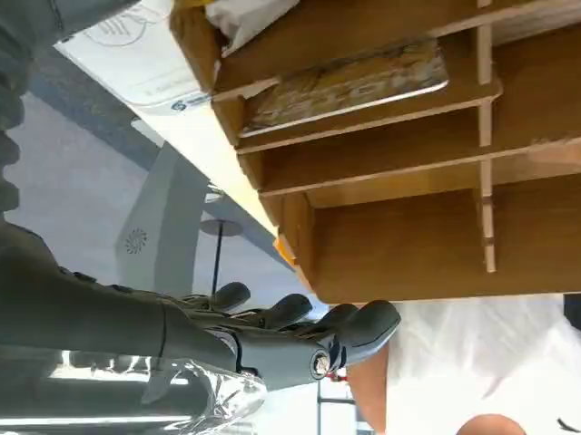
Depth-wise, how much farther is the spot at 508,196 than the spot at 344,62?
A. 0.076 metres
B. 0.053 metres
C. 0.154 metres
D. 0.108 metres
A. 0.076 metres
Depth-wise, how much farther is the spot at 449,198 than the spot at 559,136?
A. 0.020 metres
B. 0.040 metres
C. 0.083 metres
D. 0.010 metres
C. 0.083 metres
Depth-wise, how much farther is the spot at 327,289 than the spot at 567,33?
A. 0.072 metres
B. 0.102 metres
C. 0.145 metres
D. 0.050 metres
A. 0.072 metres
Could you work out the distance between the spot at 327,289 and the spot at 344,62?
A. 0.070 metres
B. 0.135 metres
B. 0.135 metres
